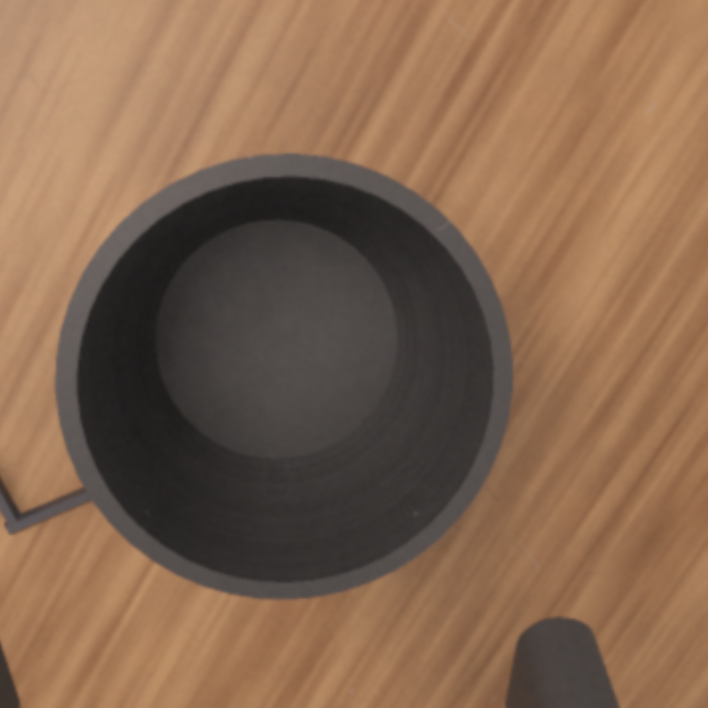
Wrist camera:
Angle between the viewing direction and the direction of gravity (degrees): 14°
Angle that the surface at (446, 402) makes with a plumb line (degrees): 8°
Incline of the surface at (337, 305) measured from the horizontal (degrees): 0°
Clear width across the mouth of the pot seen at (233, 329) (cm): 10 cm
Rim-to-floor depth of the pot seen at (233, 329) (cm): 7 cm
